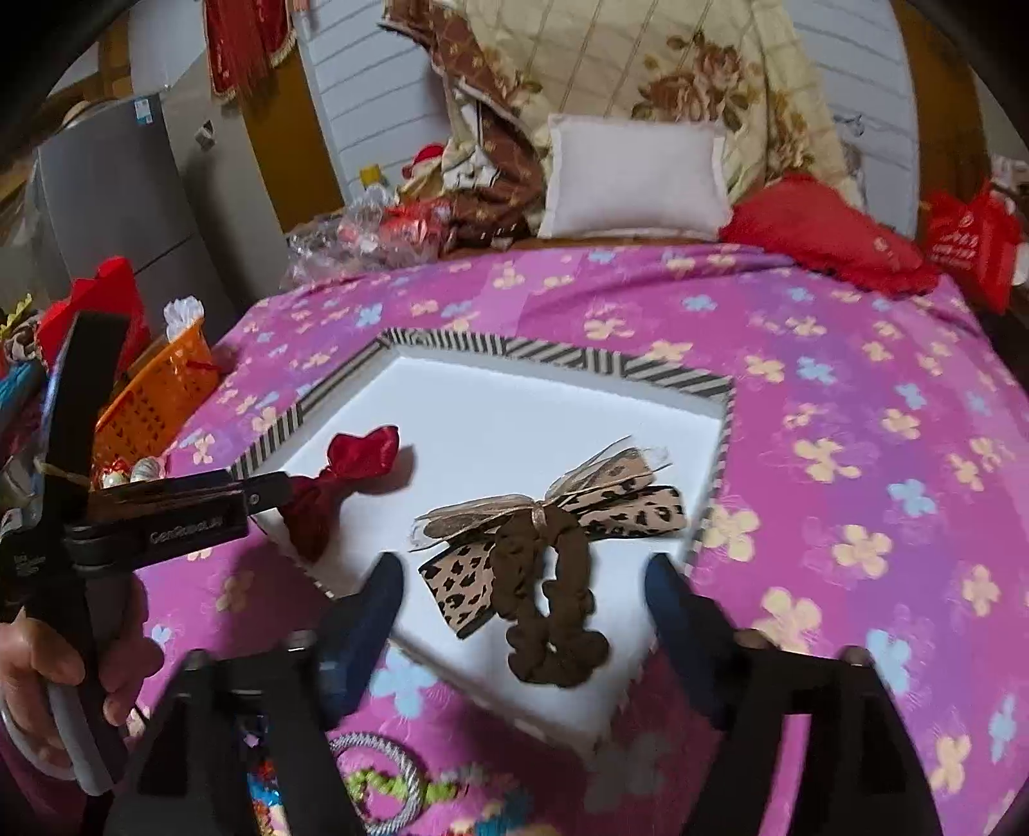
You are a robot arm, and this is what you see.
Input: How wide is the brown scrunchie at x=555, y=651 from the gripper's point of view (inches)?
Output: 1.7 in
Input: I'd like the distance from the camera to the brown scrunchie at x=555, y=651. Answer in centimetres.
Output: 15.6 cm
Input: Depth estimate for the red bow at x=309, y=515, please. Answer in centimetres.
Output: 23.7 cm
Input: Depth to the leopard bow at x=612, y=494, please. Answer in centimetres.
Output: 18.8 cm
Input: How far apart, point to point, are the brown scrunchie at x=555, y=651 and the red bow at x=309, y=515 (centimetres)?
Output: 18.1 cm
